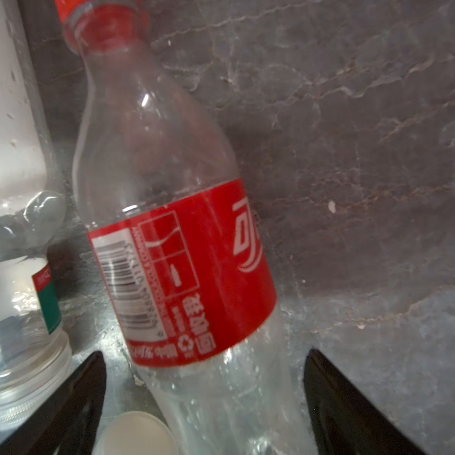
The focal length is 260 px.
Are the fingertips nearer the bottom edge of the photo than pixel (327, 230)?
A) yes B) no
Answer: A
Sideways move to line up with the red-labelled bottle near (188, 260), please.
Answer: Left by 0.003 meters.
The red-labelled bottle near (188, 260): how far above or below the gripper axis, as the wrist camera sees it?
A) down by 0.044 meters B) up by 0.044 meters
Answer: B
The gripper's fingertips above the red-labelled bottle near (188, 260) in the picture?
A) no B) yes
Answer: A
